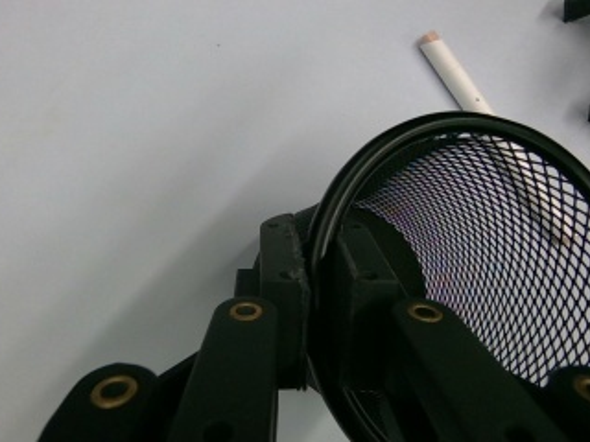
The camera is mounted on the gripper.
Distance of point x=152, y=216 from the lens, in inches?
7.7 inches, roughly.
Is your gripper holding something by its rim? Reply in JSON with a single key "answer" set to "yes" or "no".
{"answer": "yes"}
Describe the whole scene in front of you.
My black gripper is closed on the rim of a round black mesh container above a plain, pale surface. A slim white stick-like object with a tan end lies on the surface, partly seen through the mesh. Bits of other dark objects show at the right edge.
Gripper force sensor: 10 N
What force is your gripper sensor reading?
The gripper force sensor reads 10 N.
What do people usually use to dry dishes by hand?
A tea towel
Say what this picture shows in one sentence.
A black gripper pinches the edge of a black mesh cup over a light surface, with a thin white stick-like object lying beyond it.
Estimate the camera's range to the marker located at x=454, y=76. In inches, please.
I'd say 9.6 inches.
